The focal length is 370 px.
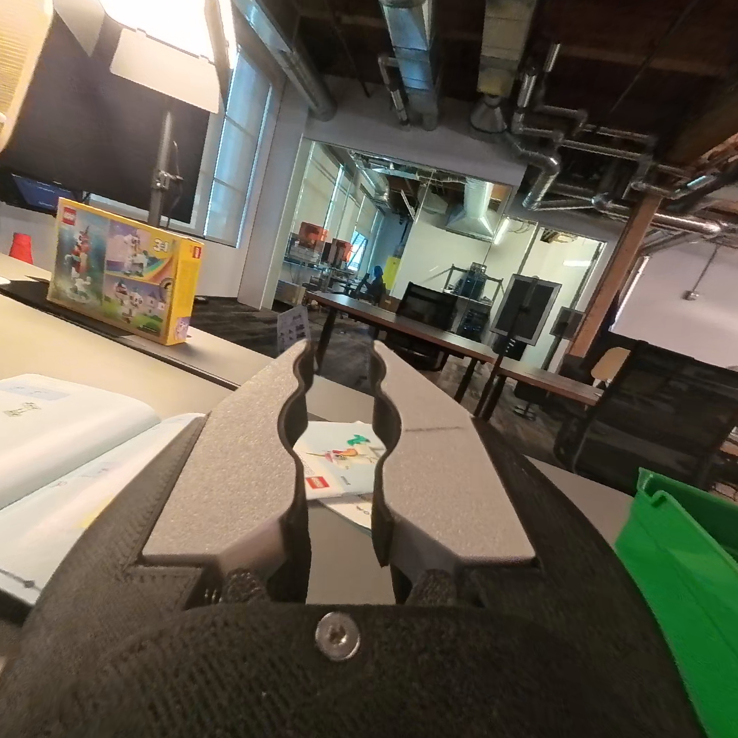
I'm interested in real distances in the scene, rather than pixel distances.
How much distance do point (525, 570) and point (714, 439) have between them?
2085 millimetres

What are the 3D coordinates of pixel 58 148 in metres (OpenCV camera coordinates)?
(-1.273, -0.891, 1.439)

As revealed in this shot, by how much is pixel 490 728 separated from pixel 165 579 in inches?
1.95

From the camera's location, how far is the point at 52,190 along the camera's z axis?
4.593 feet

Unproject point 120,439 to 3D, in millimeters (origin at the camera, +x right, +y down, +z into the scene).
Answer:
(-181, 51, 253)

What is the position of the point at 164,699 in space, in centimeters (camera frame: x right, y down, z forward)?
(-2.5, 4.0, 4.2)

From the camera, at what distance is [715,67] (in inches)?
123.58

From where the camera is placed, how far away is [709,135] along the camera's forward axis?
3507 mm

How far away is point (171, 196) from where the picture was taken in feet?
6.308

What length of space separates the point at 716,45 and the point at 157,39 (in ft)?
14.067

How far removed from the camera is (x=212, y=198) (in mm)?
4361

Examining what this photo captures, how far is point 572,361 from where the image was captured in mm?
4533

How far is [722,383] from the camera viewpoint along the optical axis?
1.551 metres

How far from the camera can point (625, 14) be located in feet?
10.285

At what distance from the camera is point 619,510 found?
0.447m

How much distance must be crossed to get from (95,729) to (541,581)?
6.3 centimetres

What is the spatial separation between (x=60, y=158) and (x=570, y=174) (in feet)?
17.137

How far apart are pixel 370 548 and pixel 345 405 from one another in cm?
25.7
